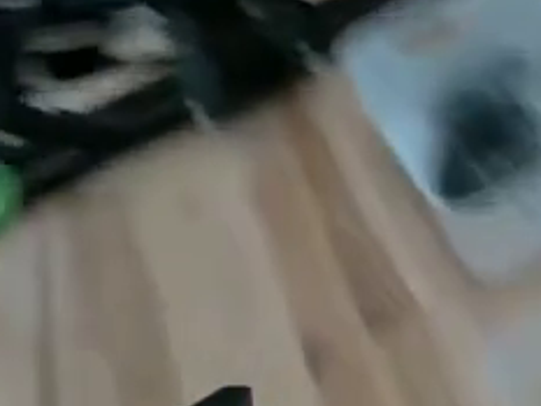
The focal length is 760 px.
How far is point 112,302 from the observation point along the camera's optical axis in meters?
0.586

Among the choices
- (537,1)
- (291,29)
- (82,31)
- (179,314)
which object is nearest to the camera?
(82,31)

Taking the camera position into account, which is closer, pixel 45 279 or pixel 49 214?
pixel 45 279

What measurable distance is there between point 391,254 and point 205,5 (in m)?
0.276

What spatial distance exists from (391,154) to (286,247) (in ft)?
0.354

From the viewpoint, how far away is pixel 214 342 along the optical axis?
1.706 feet

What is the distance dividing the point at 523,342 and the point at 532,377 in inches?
0.95

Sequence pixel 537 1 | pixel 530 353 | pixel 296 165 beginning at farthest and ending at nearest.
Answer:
pixel 296 165
pixel 537 1
pixel 530 353

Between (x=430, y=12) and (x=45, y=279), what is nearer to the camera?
(x=430, y=12)

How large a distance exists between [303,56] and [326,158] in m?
0.119

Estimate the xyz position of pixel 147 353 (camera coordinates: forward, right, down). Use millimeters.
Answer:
(538, -86, 108)

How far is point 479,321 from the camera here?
448mm

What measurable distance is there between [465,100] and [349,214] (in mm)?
116

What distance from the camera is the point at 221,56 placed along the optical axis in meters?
0.664

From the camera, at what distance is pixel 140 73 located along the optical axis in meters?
0.757

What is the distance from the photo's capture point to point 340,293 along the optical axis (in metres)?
0.505

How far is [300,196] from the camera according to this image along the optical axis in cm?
58.3

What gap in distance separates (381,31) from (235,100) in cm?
17.4

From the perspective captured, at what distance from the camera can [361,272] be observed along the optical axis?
0.510m

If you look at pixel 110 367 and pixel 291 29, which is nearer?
pixel 110 367

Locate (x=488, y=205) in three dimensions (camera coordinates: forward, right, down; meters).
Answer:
(0.409, 0.122, 0.001)

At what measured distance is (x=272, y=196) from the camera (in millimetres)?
596

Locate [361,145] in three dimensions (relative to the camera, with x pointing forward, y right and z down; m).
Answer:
(0.595, 0.072, -0.045)
